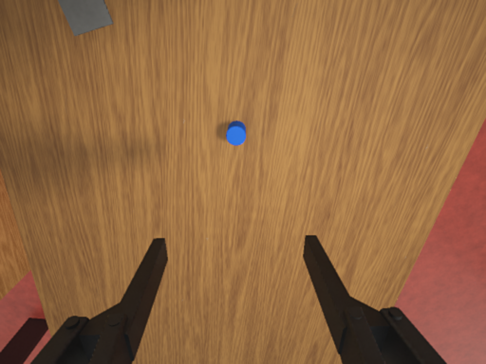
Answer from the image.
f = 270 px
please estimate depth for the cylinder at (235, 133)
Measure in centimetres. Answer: ~37.8 centimetres.
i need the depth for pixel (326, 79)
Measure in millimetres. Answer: ~381 millimetres.
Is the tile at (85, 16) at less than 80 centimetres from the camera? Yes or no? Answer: Yes.
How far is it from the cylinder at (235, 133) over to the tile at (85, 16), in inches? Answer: ~9.7 inches.
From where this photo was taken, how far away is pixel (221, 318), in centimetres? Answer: ~59.3 centimetres.
